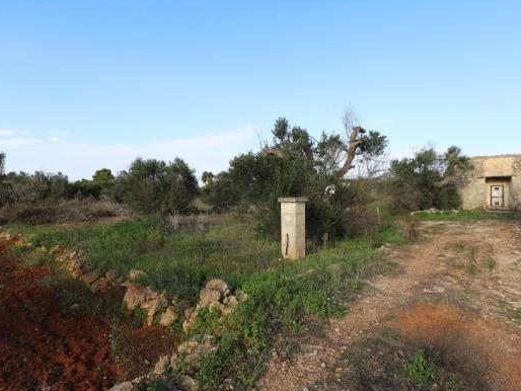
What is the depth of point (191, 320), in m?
4.47
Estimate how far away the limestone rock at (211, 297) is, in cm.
461.7
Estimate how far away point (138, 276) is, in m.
5.95
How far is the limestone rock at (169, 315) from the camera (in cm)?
460.5
